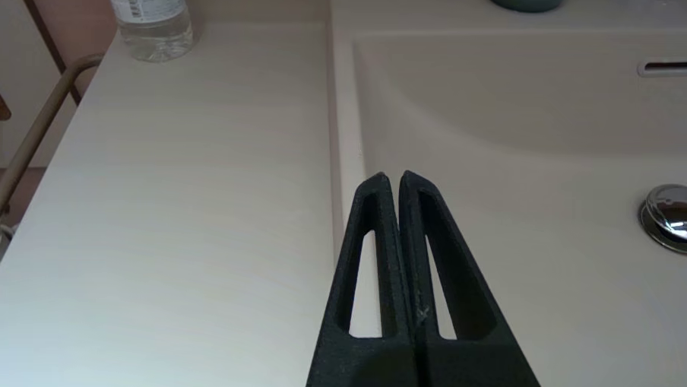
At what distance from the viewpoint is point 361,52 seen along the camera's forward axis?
417 mm

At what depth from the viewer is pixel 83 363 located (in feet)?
0.871

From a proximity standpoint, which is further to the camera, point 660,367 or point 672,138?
point 672,138

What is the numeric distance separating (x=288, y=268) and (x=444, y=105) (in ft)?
0.744

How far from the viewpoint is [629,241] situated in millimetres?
418

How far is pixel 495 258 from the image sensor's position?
0.395m

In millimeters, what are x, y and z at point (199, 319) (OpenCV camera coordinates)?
(-85, 75, 286)

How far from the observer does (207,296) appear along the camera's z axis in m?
0.297

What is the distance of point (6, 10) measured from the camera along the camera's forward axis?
1.652ft

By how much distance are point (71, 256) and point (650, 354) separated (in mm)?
405

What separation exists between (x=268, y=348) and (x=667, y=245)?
0.351 metres

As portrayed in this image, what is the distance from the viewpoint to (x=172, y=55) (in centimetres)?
47.8

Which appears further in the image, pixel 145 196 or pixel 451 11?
pixel 451 11

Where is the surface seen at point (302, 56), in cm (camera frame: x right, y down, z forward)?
(-4.1, -13.3, 48.9)

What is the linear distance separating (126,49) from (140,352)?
33.5 cm

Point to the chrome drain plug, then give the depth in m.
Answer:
[685,217], 0.415 m

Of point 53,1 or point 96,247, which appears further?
point 53,1

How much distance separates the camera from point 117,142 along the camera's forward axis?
394 millimetres
